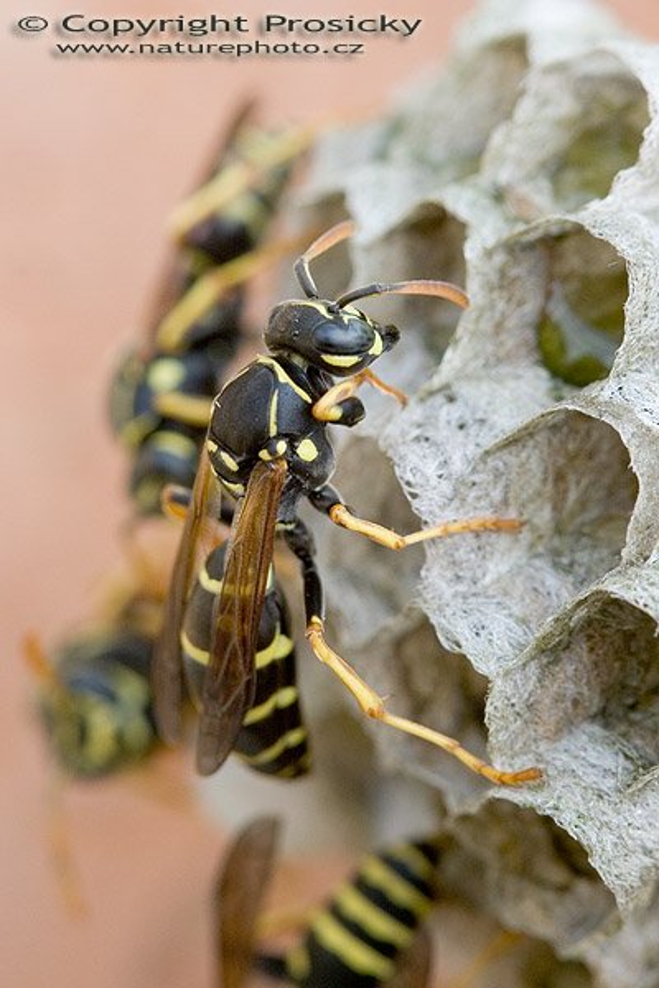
Operator: How long would a straight line from point <567, 647> to the wasp @ <267, 503> be in centimeters? Reply in plain English.
Robot: I'd say 1.1 cm.
Operator: At what distance from the camera does point <570, 723> appear in centimeters? Reply in plain English.
Robot: That's 6.2 cm.
Operator: Give me the depth of the hexagonal nest cell @ <582, 308>. Answer in centimeters. Reply in plain English.
Robot: Roughly 6.5 cm from the viewpoint.
Operator: camera to the wasp @ <267, 503> distance pls
Answer in centimeters. Reply in plain English.
Robot: 6.4 cm from the camera.
Operator: Give the 3D distance separating point <275, 366> and the hexagonal nest cell @ <582, 308>. Answer in centimeters. Reply in plain English.
Robot: About 1.0 cm.
Operator: please estimate depth for point <275, 366>
Answer in centimeters. Reply in plain English.
Robot: Point <275, 366> sits about 6.4 cm away.
